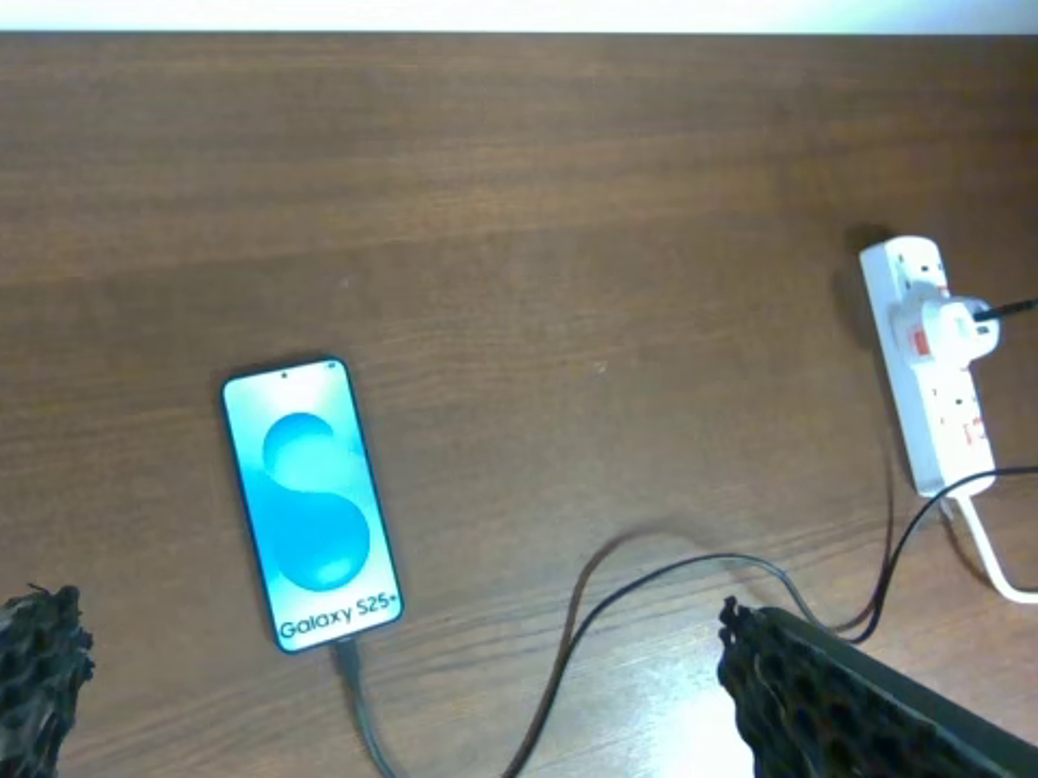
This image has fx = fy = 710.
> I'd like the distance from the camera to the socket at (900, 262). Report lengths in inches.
21.7 in
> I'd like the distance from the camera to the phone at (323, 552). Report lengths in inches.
15.8 in
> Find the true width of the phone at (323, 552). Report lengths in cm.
7.4 cm
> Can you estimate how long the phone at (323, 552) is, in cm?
15.7 cm
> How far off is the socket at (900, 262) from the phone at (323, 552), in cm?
50.1 cm
